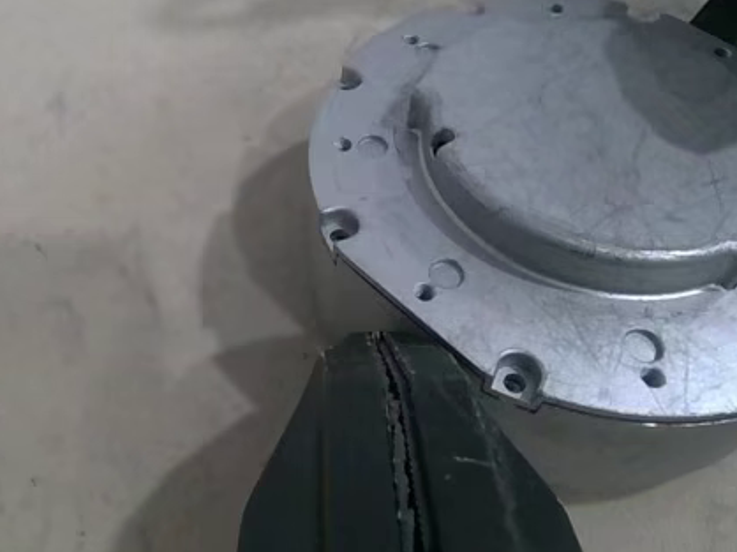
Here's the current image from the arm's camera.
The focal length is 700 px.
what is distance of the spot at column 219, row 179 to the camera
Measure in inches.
Approximately 5.6 inches.
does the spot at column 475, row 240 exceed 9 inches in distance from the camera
nope
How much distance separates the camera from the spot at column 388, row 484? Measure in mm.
Close to 64 millimeters.
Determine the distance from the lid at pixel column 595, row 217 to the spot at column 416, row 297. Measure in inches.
My estimate is 1.0 inches.
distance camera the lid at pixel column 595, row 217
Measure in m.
About 0.097 meters.
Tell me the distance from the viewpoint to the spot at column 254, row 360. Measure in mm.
Somewhere near 117 millimeters.
